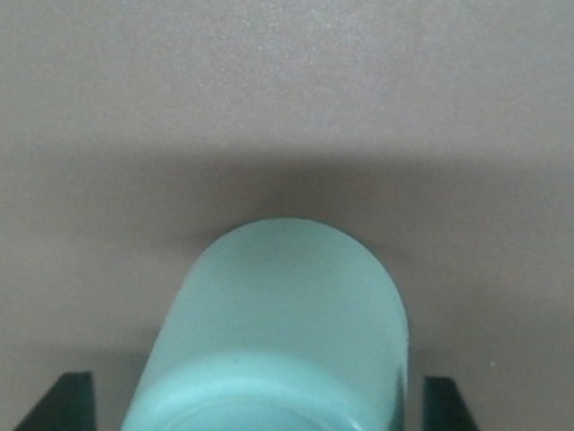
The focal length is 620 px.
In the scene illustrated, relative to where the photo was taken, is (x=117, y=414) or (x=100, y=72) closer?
(x=100, y=72)

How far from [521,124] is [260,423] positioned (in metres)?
0.12

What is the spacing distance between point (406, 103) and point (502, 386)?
9.4cm

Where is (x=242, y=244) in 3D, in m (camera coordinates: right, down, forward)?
(-0.012, 0.008, 0.178)

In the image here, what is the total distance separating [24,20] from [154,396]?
0.13 metres

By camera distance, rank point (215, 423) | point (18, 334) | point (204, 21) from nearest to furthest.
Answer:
1. point (215, 423)
2. point (204, 21)
3. point (18, 334)

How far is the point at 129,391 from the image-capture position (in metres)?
0.21

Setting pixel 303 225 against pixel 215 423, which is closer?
pixel 215 423

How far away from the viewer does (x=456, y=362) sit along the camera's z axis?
7.76 inches

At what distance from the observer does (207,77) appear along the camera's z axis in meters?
0.19

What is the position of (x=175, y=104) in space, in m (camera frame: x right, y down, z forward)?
(-0.034, -0.034, 0.189)

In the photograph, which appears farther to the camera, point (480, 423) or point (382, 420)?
point (480, 423)

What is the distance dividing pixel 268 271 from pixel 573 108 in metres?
0.10

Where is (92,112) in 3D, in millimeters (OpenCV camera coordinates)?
(-60, -32, 192)

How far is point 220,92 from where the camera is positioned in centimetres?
18.7

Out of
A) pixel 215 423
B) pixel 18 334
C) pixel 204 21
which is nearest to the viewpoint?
pixel 215 423

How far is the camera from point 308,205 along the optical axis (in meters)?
0.19

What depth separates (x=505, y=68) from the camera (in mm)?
179

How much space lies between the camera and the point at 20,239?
0.661ft

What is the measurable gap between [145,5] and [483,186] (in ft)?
0.38

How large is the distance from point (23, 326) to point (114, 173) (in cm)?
6.0

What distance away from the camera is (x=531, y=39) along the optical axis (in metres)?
0.18

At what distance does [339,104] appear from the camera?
18.5 centimetres
